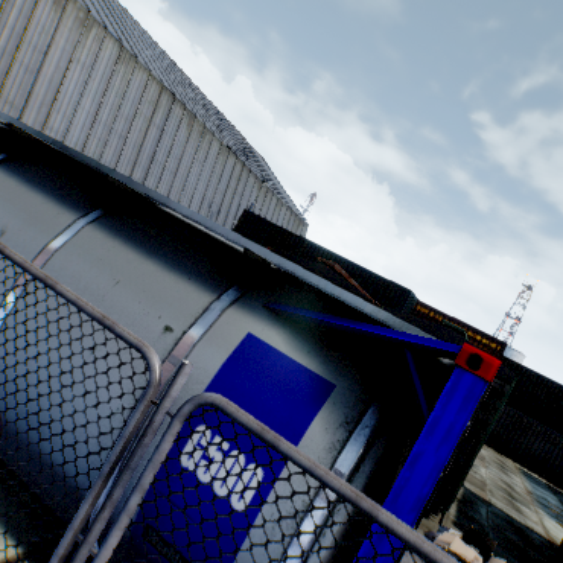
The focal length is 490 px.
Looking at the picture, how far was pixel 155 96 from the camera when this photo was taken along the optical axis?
116 ft

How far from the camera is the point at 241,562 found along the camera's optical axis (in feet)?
9.88

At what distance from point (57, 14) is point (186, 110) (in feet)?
39.6

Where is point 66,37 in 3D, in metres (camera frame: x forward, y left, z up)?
(28.49, 12.12, 13.88)

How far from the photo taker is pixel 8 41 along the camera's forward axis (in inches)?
1016

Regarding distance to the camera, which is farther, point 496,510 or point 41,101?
point 41,101

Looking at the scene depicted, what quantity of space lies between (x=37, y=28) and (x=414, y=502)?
31537 millimetres

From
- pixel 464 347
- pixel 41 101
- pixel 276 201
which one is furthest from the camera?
pixel 276 201

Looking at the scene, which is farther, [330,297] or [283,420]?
[330,297]

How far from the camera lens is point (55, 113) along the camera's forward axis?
29022mm

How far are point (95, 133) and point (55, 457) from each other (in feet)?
103

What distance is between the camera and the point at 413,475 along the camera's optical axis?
270 cm

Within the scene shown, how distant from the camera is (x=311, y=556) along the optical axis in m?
2.85

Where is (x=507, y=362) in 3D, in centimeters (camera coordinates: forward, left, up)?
(3332, -1600, -575)

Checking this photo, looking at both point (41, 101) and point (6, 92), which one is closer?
point (6, 92)

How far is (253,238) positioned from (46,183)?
26472 millimetres

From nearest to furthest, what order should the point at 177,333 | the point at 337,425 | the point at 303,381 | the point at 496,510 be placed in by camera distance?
1. the point at 337,425
2. the point at 303,381
3. the point at 177,333
4. the point at 496,510

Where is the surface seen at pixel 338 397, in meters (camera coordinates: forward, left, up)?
(3.16, -0.38, -0.76)

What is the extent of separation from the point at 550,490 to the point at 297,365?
95.5 feet

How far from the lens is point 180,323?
3.67 metres

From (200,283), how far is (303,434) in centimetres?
145

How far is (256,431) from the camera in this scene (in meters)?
2.31

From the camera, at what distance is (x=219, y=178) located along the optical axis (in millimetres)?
44607
